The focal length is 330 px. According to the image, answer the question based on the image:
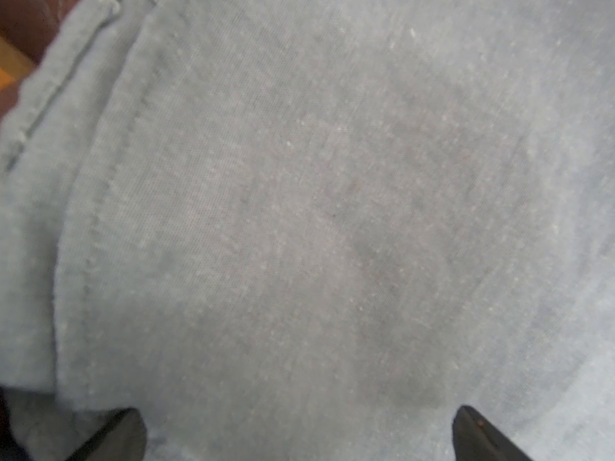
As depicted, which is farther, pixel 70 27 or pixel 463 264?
pixel 463 264

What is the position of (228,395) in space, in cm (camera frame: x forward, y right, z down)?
(9.6, -2.3, 4.5)

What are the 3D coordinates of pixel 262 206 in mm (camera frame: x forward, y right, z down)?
(92, -12, -6)

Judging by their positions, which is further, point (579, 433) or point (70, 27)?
point (579, 433)

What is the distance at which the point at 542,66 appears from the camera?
97 millimetres

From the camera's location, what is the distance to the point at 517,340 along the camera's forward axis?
105 mm

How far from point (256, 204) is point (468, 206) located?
0.200 ft

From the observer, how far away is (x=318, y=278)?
9.6cm

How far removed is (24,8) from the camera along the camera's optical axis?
8.1 cm

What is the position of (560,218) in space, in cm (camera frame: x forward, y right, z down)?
(10.2, 7.5, -0.3)

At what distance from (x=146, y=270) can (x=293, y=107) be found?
0.056 metres

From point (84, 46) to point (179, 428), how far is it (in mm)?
98

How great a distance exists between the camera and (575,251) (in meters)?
0.103

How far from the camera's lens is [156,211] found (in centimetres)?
8.5

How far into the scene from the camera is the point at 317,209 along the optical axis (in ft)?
0.307

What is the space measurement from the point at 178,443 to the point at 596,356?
0.131 m

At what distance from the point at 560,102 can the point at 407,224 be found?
2.13 inches

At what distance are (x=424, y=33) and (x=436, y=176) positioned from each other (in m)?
0.036

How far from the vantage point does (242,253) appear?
91 millimetres

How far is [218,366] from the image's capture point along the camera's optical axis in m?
0.094
